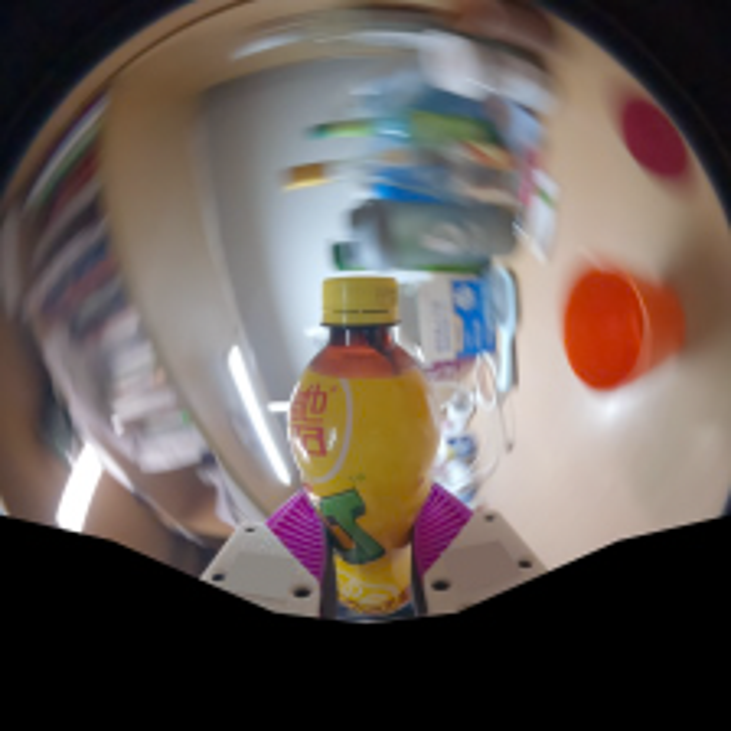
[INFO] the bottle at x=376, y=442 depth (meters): 0.080
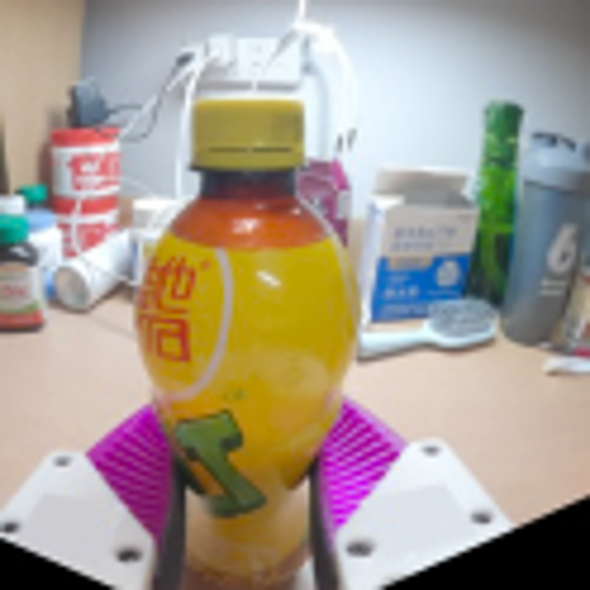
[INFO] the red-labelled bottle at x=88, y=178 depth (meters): 0.469
